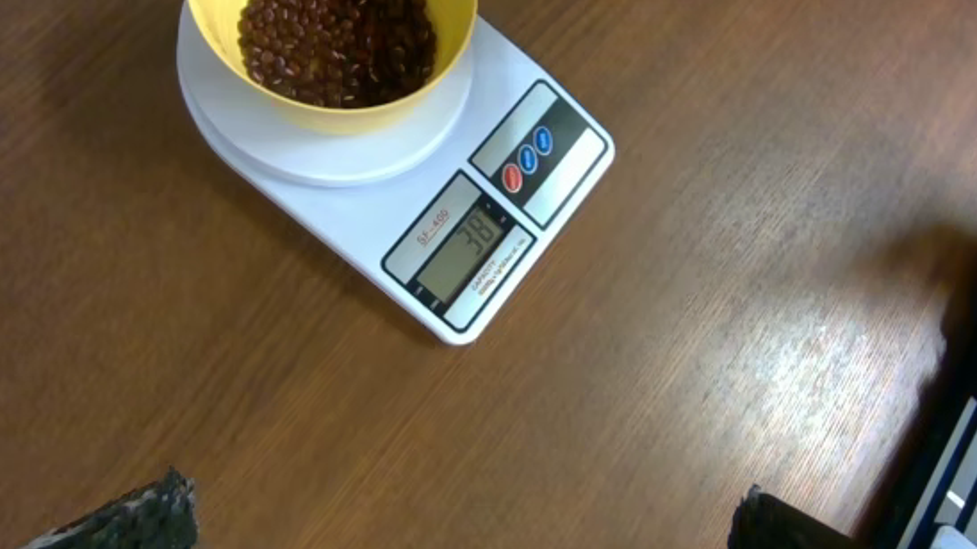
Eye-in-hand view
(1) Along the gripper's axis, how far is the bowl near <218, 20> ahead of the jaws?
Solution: 20.4cm
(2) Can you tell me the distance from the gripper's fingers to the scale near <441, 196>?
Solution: 22.5cm
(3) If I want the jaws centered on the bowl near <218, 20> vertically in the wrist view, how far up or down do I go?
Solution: Up 7.7cm
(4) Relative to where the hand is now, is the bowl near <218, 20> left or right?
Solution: Left
